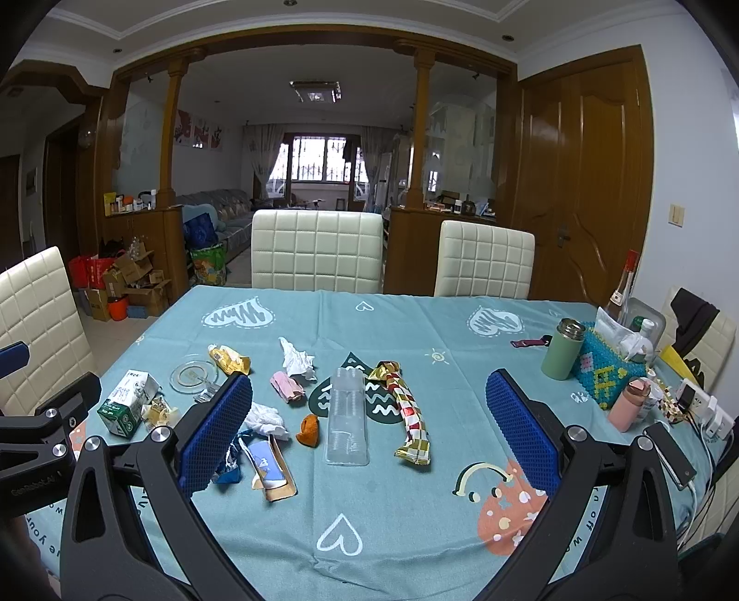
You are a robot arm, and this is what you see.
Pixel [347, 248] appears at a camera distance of 2.7 ft.
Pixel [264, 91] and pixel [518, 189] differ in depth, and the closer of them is pixel [518, 189].
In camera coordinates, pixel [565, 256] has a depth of 4.7 ft.
